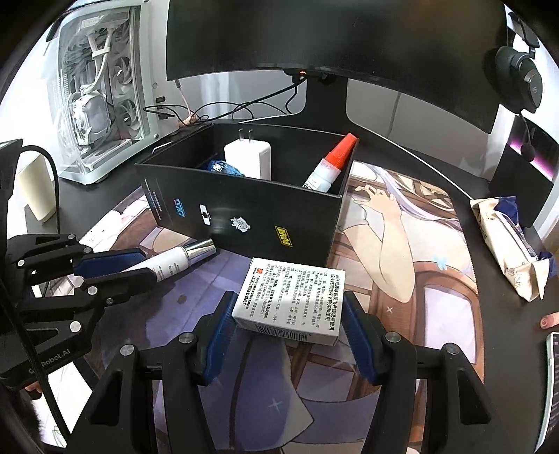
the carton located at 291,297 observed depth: 10.9 cm
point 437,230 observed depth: 20.4 cm
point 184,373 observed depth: 5.7 cm
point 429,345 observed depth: 11.7 cm
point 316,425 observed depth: 8.6 cm
